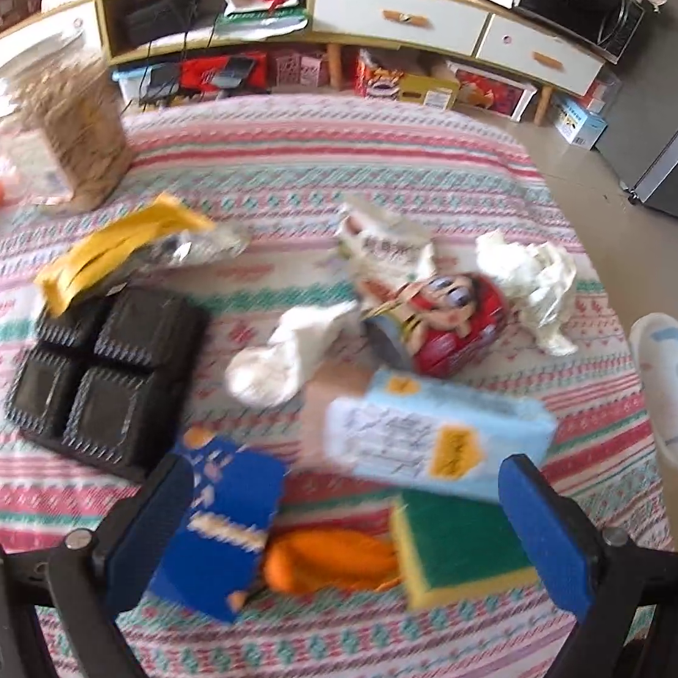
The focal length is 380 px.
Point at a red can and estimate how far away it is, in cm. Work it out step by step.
Location: (437, 320)
Edge pixels: (408, 283), (467, 359)
Size in the image = sqrt((467 - 408)^2 + (359 - 283)^2) = 96 px
Physical size: about 5.5 cm
Distance from the camera = focal length * physical size / size in the image = 380 * 5.5 / 96 = 21.8 cm
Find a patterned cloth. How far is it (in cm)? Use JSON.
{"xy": [383, 671], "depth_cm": 15.3}
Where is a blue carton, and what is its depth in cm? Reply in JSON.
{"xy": [206, 572], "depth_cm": 14.7}
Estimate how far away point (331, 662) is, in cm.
15.4
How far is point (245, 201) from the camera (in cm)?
27.2
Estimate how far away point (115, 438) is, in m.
0.155
